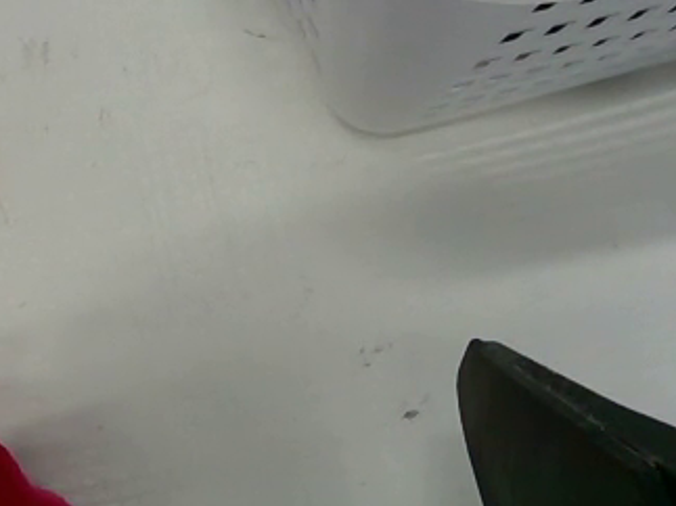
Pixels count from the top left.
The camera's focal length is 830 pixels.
Is the separation between pixel column 413, row 408 and the camera under 9.5 centimetres? Answer yes or no.
No
What depth would a depth sensor at the camera report for pixel column 549, row 120 (cm)?
Pixel column 549, row 120 sits about 25.4 centimetres away.
Which of these two is further from the camera: pixel column 381, row 40, pixel column 402, row 339?
I'd go with pixel column 402, row 339.
quick check: pixel column 53, row 465 or pixel column 193, row 67 closer to cam?
Pixel column 53, row 465 is the nearer one.
does pixel column 415, row 323 sit further than 50 centimetres away from the lens
Answer yes or no.
No
Please give distance of pixel column 53, row 465 from pixel column 381, row 40. [cm]
They're about 11.8 centimetres apart.
What's the spatial distance between pixel column 413, row 408 and pixel column 193, row 67 (cm)?
Around 11.4 centimetres.
If you stretched a string from pixel column 402, row 339 straight to pixel column 549, row 120, how long would it be (cm)?
roughly 8.7 centimetres
